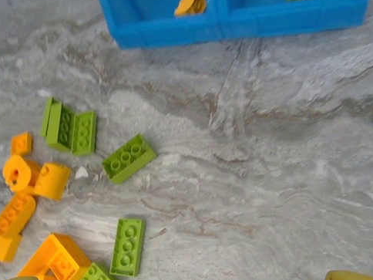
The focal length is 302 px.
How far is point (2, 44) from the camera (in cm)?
58.9
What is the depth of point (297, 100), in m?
0.345
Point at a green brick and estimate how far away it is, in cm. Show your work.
Position in the image: (128, 246)
Opposite edges: (123, 275), (133, 217)
Span in pixels = √((133 − 123)² + (275 − 217)²) = 59 px
Physical span ≈ 6.6 cm
Depth = focal length × physical span ÷ span in pixels = 302 × 6.6 ÷ 59 = 33.8 cm
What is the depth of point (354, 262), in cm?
27.5
